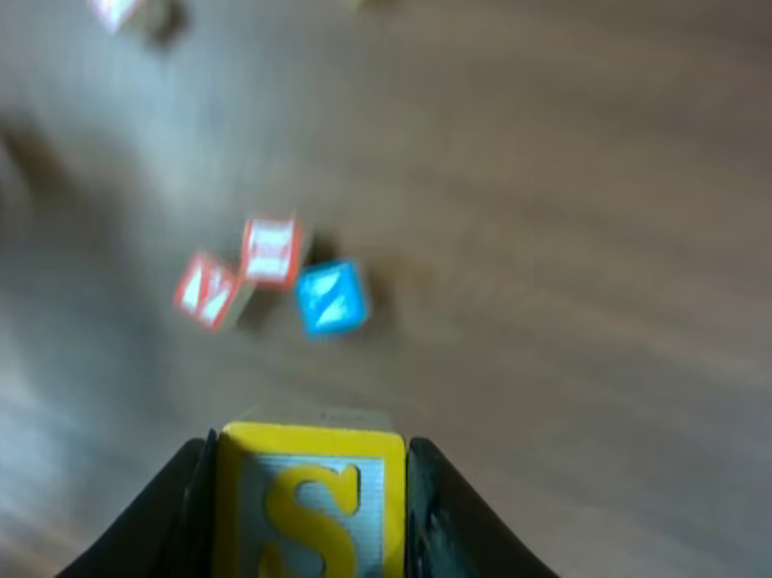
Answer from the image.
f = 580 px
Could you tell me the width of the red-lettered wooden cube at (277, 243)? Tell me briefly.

A gripper closing on the red-lettered wooden cube at (277, 243) needs an opening of about 33mm.

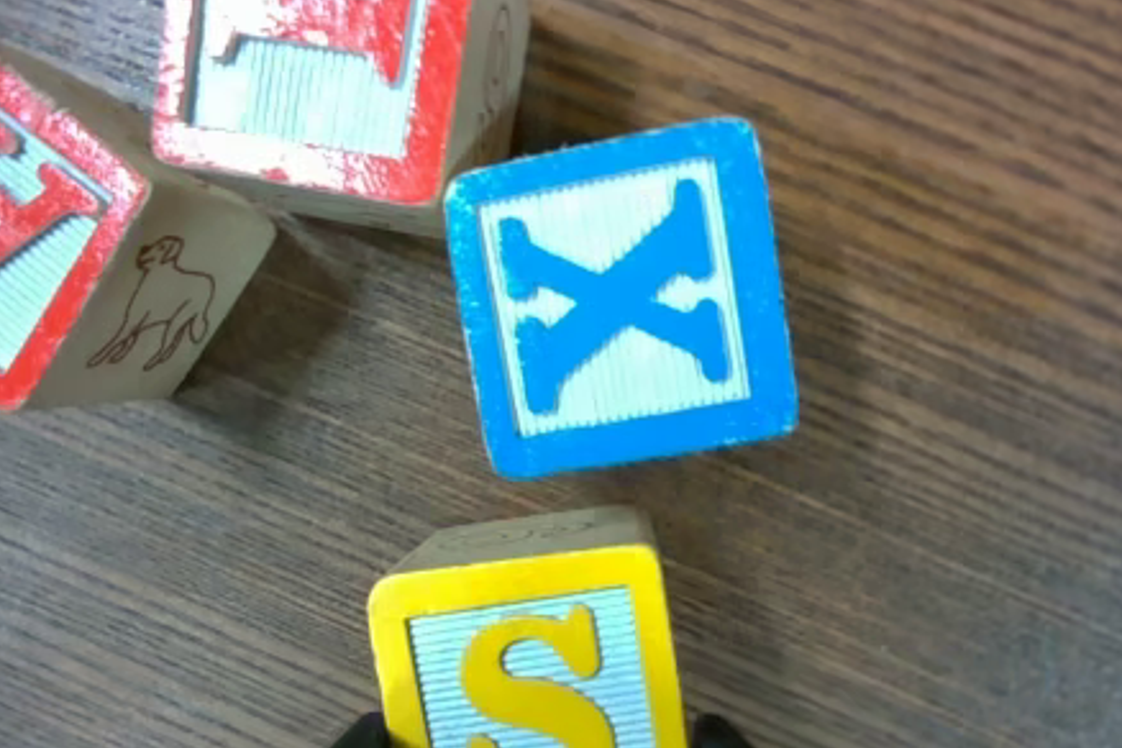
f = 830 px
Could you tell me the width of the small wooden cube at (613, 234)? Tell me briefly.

A gripper closing on the small wooden cube at (613, 234) needs an opening of about 29mm.

